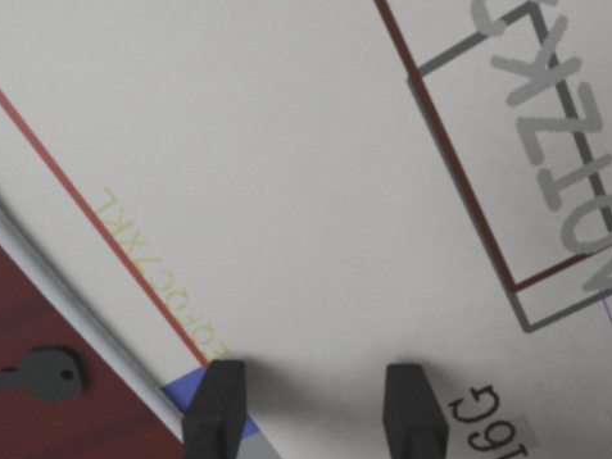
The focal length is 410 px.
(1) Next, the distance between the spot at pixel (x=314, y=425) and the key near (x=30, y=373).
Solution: 9.2cm
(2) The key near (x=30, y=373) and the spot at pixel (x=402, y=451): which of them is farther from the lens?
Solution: The key near (x=30, y=373)
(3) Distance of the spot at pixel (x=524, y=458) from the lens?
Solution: 13.4cm
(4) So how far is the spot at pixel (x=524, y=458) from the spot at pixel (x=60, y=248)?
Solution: 16.3cm
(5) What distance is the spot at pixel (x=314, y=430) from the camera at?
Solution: 13.2cm
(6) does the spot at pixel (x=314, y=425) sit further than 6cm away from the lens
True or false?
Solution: True
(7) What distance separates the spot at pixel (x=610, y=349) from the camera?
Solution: 12.3cm
